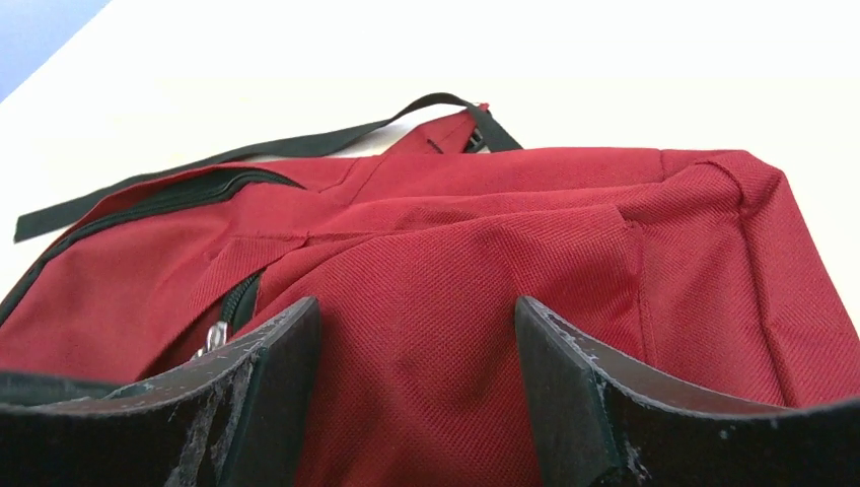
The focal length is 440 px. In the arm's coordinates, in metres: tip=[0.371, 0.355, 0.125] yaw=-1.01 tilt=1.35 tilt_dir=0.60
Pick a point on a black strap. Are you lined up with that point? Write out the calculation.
Black strap: pixel (55, 217)
Going straight down, the gripper lands at: (418, 306)
Gap right in the image ≈ -0.316 m
Gap up in the image ≈ 0.127 m
Image right, in the arm's axes = (cos(yaw), sin(yaw)) = (cos(-1.01), sin(-1.01)) = (0.532, -0.847)
Image up, in the arm's axes = (-sin(yaw), cos(yaw)) = (0.847, 0.532)
Move = gap right × image right + gap up × image up = -0.316 × (0.532, -0.847) + 0.127 × (0.847, 0.532) = (-0.061, 0.335) m
Target = tip + move = (0.371, 0.355) + (-0.061, 0.335) = (0.310, 0.690) m
Distance to move = √((-0.061)² + 0.335²) = 0.341 m
Lined up (within 0.02 m)? 0.341 ≥ 0.02, so no
